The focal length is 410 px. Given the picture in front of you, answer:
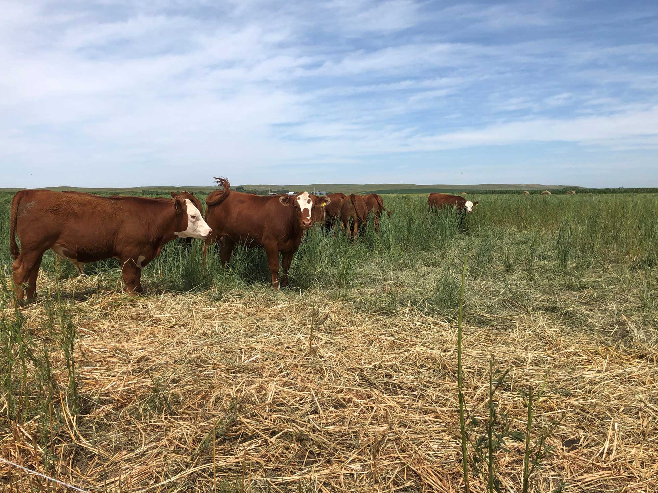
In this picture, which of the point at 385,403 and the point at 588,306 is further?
the point at 588,306

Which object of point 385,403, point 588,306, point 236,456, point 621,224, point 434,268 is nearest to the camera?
point 236,456

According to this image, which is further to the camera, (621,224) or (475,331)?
(621,224)

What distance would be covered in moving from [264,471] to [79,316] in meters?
2.98

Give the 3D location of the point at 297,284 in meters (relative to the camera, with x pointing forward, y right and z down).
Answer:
(6.16, -0.47, 0.57)

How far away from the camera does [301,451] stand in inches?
91.1

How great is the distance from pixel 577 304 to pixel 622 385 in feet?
7.14

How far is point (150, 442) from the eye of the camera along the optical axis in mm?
2369

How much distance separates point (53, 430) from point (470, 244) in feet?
28.5

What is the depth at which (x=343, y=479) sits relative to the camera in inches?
82.8

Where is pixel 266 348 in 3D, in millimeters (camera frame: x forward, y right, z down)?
(3594, -551, 894)

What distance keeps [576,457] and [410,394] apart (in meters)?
1.04

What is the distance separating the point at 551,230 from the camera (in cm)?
1185

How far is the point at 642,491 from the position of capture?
6.86 ft

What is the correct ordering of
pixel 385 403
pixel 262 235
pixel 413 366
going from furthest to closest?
pixel 262 235 > pixel 413 366 > pixel 385 403

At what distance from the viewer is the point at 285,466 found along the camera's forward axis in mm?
2180

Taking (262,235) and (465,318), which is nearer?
(465,318)

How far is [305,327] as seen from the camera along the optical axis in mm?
4141

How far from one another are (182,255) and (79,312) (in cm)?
243

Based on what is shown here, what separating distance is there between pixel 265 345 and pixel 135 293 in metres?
2.21

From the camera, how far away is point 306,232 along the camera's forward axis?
7812mm

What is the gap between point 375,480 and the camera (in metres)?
2.10

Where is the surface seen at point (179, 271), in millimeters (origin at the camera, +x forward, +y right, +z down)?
(5859, -2142, 356)
